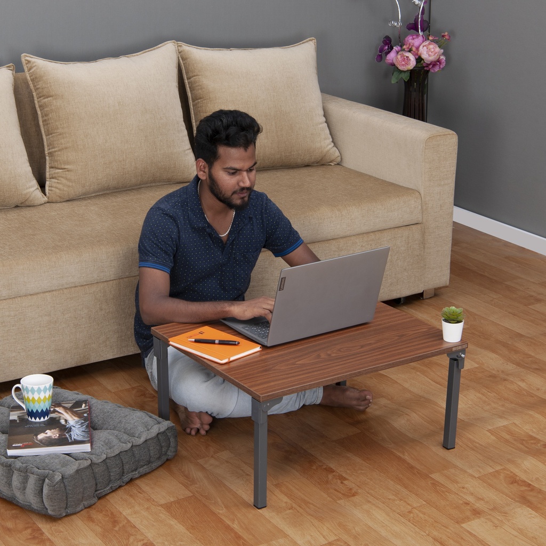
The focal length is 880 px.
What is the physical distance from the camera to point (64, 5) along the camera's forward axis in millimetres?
3551

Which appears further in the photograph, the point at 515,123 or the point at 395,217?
the point at 515,123

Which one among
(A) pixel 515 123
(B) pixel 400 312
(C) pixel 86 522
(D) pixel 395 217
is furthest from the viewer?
(A) pixel 515 123

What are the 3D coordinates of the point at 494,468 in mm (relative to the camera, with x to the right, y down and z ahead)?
(615, 543, 2432)

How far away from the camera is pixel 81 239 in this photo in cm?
289

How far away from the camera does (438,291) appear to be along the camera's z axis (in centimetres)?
371

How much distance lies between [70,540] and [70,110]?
1.67 metres

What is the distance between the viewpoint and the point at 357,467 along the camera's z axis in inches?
96.0

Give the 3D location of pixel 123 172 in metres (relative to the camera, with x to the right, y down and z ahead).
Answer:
(-0.56, -0.38, 3.32)

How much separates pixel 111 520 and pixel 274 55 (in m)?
2.18

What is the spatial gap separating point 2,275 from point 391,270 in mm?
1505

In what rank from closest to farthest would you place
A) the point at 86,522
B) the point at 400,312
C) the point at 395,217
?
the point at 86,522
the point at 400,312
the point at 395,217

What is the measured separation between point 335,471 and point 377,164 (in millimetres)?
1608

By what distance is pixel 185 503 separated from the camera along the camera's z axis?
2266 mm

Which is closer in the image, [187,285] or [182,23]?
[187,285]

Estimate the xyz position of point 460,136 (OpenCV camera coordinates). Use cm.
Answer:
(97, -70, 450)

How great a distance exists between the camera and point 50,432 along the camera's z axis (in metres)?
2.29

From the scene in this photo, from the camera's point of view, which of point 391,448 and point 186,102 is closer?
point 391,448

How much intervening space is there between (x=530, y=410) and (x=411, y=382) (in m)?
0.40

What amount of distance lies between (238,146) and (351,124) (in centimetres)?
143

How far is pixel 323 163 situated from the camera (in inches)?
150

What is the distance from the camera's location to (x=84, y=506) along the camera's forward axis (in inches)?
87.4

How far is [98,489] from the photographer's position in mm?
2246
